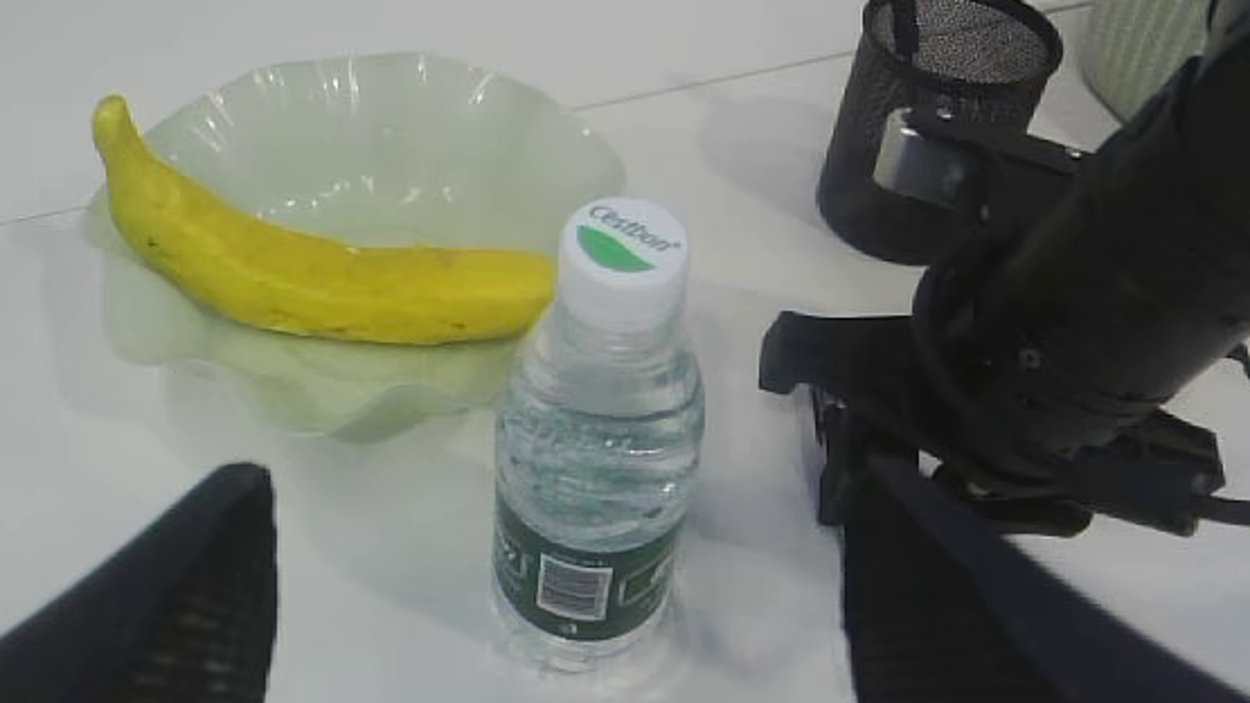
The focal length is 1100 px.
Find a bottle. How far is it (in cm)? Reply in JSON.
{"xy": [602, 408], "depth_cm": 28.9}
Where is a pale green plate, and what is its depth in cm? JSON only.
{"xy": [368, 149], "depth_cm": 53.1}
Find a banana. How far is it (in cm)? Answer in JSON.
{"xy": [273, 278], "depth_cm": 45.0}
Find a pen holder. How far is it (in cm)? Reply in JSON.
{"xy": [983, 64], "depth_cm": 51.6}
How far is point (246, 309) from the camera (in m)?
0.45
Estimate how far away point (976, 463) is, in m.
0.33
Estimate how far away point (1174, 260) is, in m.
0.26
